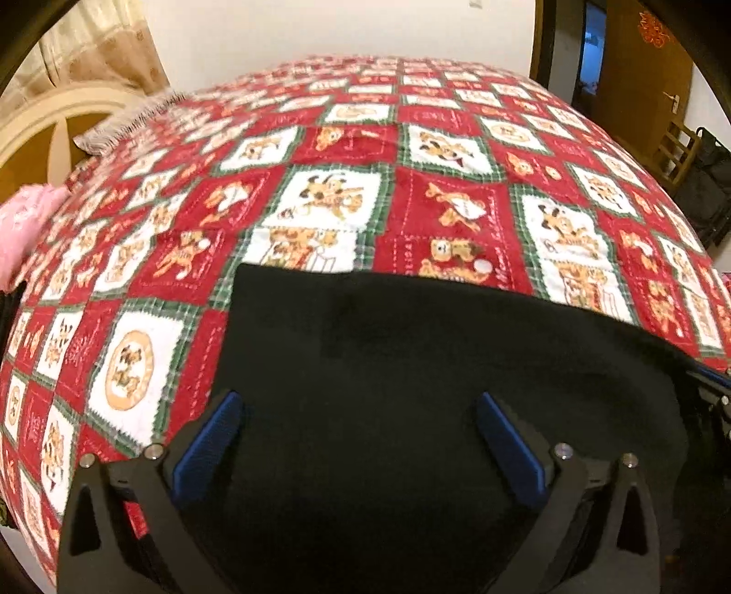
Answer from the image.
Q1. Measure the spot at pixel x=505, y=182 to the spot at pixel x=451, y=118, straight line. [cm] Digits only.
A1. 16.8

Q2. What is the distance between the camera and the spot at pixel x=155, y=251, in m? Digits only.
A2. 0.180

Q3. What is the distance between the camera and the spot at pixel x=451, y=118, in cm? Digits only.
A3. 28.6

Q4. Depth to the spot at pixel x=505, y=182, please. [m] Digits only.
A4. 0.196

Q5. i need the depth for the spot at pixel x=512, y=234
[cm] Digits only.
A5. 16.1

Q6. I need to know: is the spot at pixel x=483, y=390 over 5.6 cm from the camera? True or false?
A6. True.

